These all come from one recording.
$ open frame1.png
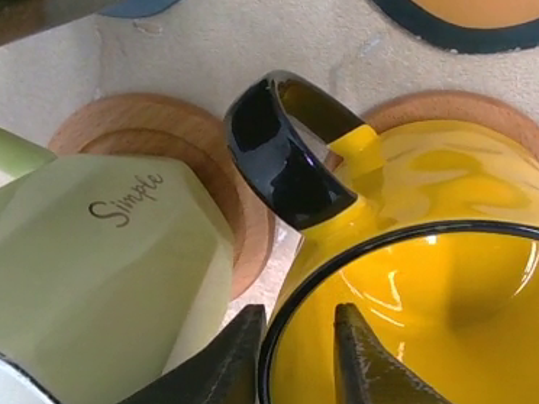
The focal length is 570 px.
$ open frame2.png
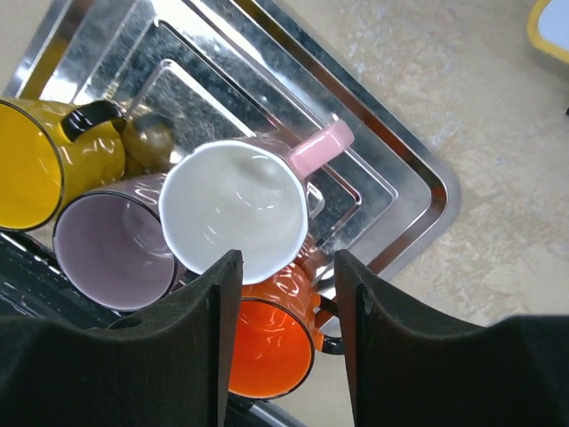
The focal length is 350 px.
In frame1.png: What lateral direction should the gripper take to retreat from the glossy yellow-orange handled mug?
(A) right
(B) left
(B) left
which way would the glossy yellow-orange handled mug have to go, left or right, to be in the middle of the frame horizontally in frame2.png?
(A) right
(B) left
(A) right
